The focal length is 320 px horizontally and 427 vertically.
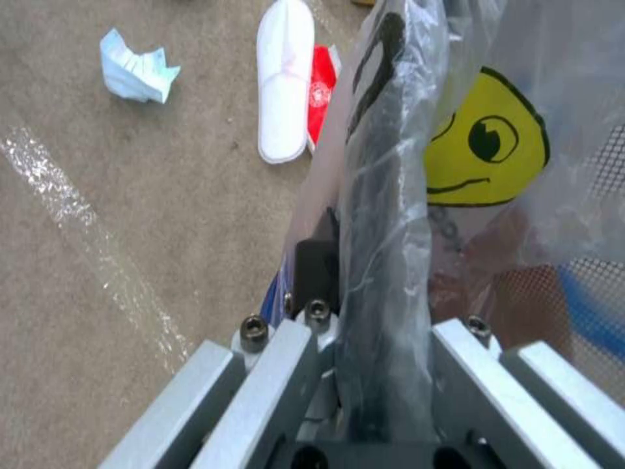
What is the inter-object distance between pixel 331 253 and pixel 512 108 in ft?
0.309

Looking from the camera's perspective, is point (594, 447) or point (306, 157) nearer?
point (594, 447)

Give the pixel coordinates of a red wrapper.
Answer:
(322, 98)

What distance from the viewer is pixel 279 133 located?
0.551 m

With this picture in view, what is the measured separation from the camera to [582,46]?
12.6 cm

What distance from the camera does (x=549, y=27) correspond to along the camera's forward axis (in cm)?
12.1

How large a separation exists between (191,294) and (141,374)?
9.7cm

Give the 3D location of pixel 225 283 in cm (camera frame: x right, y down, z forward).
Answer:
(-12.8, 5.5, 47.0)

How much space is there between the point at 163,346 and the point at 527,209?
42.4 cm

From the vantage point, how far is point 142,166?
486mm

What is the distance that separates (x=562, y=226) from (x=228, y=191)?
1.440 feet

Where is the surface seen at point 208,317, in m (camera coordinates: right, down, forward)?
(-0.148, 0.089, 0.450)

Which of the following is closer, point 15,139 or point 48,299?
point 48,299

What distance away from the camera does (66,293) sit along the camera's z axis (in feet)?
1.346

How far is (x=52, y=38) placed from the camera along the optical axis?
19.91 inches

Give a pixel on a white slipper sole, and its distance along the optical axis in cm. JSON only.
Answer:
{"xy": [283, 113], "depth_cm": 55.9}

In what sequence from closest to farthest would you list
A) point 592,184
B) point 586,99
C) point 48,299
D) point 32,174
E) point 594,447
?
point 594,447
point 586,99
point 592,184
point 48,299
point 32,174

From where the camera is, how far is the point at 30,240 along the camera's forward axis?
417 mm

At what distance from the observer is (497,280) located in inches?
8.19
